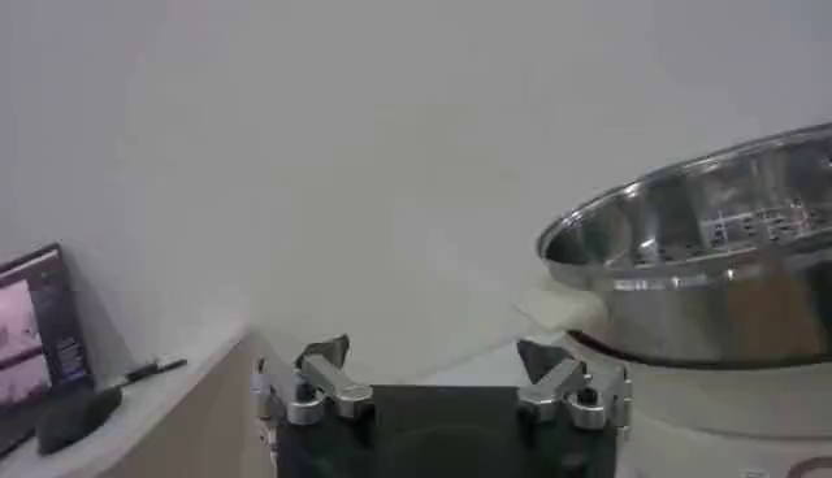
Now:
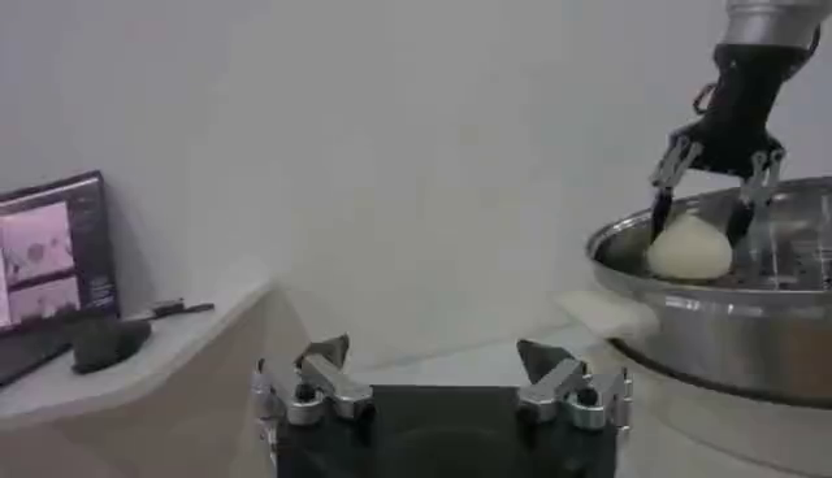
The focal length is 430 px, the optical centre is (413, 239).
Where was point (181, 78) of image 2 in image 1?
[129, 139]
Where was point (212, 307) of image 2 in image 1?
[185, 362]
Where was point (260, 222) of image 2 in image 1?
[228, 270]
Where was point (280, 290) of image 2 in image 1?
[255, 332]
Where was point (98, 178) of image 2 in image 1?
[57, 251]
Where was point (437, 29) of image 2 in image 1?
[373, 54]
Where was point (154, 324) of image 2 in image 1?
[126, 389]
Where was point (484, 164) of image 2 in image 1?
[441, 178]
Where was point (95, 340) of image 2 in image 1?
[58, 419]
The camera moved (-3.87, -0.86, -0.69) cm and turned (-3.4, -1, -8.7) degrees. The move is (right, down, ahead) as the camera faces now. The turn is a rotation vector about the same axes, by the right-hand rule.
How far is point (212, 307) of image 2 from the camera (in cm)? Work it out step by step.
Match in image 1: (185, 362)
Lens distortion: small
Without the rotation = (185, 362) rotated by (3.4, 1, 8.7) degrees = (184, 300)
Disparity in x = 184 - 212 = -28 px
Pixels from centre = 184 - 413 = -229 px
Depth = (focal length · move right - pixels from centre · move ahead) / disparity = (430 · (-3.87) - (-229) · (-0.69)) / (-28) = (-1664.1 - 158.01) / (-28) = -1822.11 / (-28) = 65.1 cm
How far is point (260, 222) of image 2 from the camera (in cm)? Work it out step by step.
Match in image 1: (228, 270)
Lens distortion: small
Without the rotation = (228, 270) rotated by (3.4, 1, 8.7) degrees = (236, 217)
Disparity in x = 236 - 260 = -24 px
Pixels from centre = 236 - 413 = -177 px
Depth = (focal length · move right - pixels from centre · move ahead) / disparity = (430 · (-3.87) - (-177) · (-0.69)) / (-24) = (-1664.1 - 122.13) / (-24) = -1786.23 / (-24) = 74.4 cm
